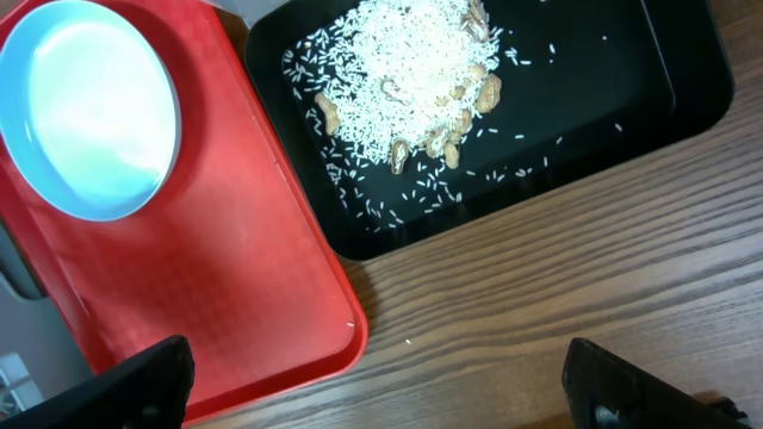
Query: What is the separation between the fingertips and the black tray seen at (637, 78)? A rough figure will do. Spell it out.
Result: Two hundred seventy-five millimetres.
